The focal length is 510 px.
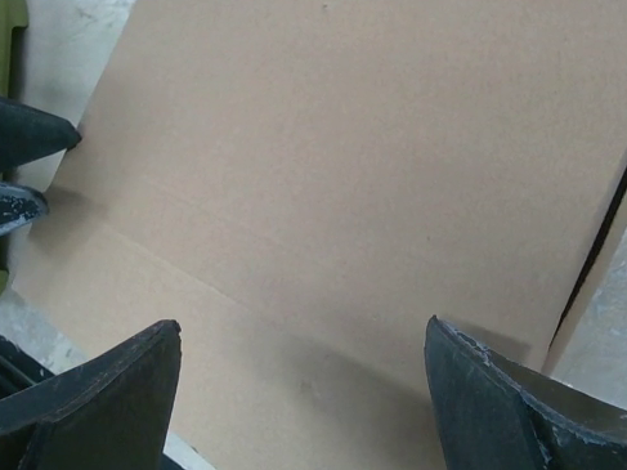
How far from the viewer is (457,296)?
0.507 ft

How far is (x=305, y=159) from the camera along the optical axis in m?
0.204

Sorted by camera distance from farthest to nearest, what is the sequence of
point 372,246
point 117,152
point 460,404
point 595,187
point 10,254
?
point 10,254 → point 117,152 → point 372,246 → point 595,187 → point 460,404

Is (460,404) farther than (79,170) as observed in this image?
No

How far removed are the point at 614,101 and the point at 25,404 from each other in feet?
0.572

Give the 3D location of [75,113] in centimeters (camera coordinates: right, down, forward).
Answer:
(-20.8, -10.5, 44.3)

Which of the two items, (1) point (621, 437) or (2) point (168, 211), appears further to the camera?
(2) point (168, 211)

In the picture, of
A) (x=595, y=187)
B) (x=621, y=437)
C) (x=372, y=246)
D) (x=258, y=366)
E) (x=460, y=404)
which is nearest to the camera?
(x=621, y=437)

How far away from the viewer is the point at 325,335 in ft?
0.563

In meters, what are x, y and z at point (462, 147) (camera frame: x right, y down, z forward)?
(0.051, -0.030, 0.175)

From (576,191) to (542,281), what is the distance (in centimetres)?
3.0

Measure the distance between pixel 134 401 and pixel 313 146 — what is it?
0.417 ft

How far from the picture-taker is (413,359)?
0.155m

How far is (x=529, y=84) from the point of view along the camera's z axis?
17.0 cm

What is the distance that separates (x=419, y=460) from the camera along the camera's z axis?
146 mm

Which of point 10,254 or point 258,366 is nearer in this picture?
point 258,366

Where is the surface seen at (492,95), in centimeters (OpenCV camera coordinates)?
(6.1, -4.7, 17.5)

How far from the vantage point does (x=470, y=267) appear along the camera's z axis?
15.6 cm

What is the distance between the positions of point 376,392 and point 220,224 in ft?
0.326

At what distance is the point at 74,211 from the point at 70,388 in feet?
0.658

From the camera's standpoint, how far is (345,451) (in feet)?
0.523

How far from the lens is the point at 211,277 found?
0.699 ft

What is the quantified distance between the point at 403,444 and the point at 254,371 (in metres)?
0.069
